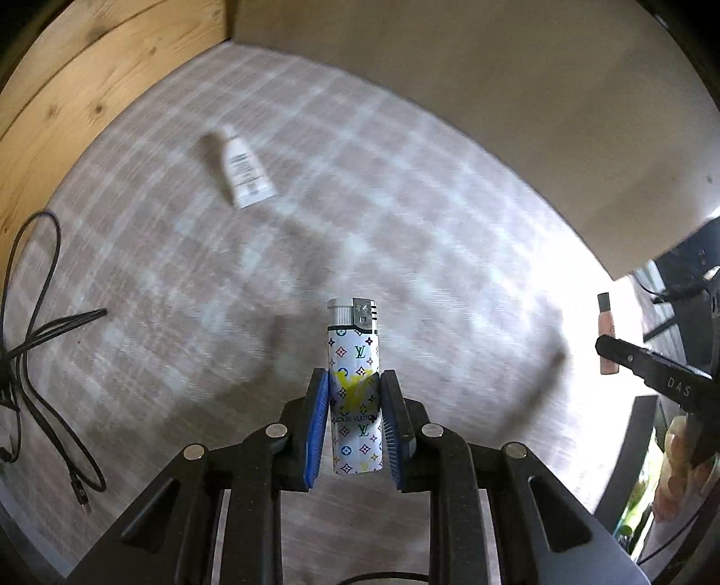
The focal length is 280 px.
depth reading for the spot at (409,186) - 0.17 metres
distance between the spot at (377,213) and the spot at (409,186) - 0.04 metres
distance camera to the spot at (377,213) - 0.16 metres
the spot at (441,400) vs the spot at (305,92) farther - the spot at (305,92)
the spot at (127,222)–the spot at (305,92) distance - 0.16 metres
the spot at (252,275) depth (from camera) - 0.13 metres
distance from camera to the spot at (163,382) - 0.11 metres
